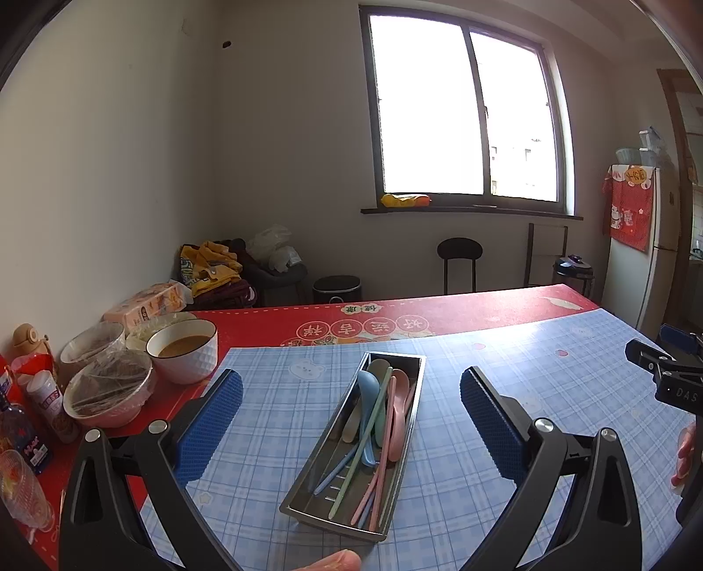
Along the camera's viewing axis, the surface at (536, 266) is 143.3 cm out.
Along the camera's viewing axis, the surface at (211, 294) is 80.9 cm out.
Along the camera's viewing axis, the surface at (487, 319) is 56.6 cm out.
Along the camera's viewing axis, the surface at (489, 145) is 132.6 cm out.
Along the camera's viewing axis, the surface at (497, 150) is 134.1 cm out.
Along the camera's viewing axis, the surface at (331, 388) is 40.2 cm out.
